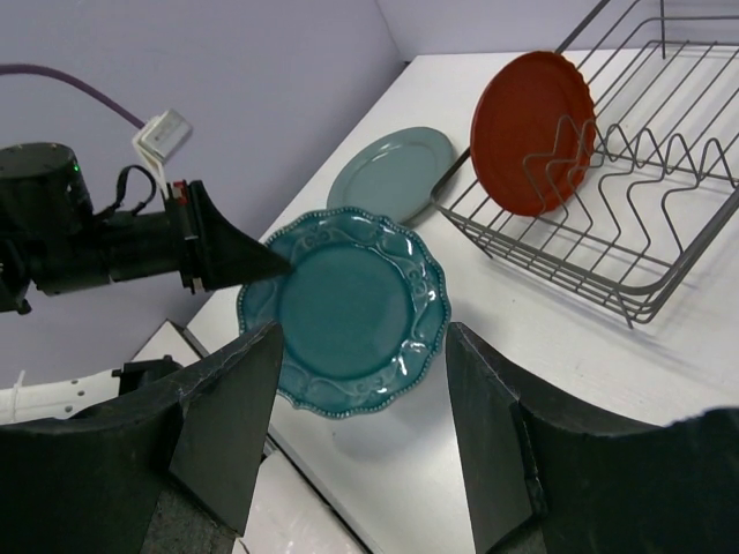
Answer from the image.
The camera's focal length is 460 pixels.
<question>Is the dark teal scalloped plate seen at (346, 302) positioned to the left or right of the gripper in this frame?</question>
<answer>The answer is left.</answer>
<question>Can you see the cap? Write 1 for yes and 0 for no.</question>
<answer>0</answer>
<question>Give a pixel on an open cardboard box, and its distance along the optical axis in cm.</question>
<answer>I don't see any open cardboard box in this image.</answer>
